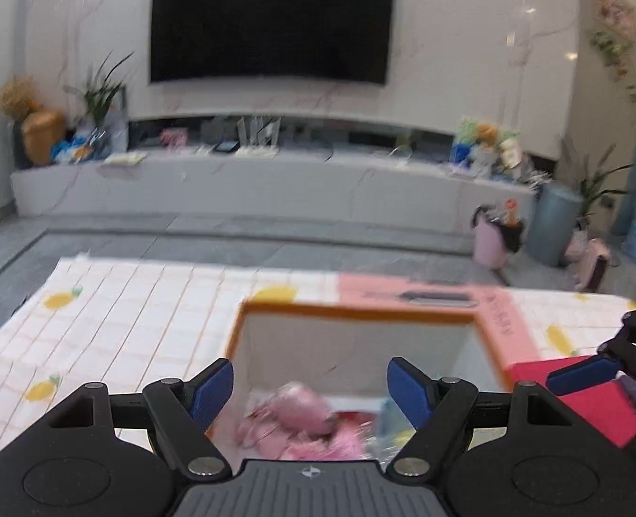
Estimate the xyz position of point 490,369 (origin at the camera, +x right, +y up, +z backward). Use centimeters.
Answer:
(13.5, -8.5, -24.0)

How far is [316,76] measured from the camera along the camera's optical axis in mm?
1493

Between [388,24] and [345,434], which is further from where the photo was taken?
[388,24]

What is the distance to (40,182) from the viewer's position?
154.3cm

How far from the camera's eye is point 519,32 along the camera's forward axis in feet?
4.49

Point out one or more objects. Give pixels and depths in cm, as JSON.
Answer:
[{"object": "checked cloth", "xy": [120, 315], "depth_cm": 40.0}]

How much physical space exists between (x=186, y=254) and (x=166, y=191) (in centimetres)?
46.1

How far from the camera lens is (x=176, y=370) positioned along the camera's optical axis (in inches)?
13.20

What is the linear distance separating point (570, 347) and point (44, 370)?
0.70 m

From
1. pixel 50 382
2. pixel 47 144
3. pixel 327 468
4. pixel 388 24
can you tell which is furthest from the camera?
pixel 47 144

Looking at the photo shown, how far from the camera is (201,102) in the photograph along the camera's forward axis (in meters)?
1.63

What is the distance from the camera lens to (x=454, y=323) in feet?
0.95

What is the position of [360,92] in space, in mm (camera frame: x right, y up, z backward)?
(215, 834, -1609)

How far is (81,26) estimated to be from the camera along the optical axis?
131.7cm

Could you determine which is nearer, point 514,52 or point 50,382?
point 50,382

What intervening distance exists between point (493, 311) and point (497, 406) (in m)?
0.44

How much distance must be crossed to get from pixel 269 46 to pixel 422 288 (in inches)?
56.42

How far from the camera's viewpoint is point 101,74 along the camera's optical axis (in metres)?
1.49
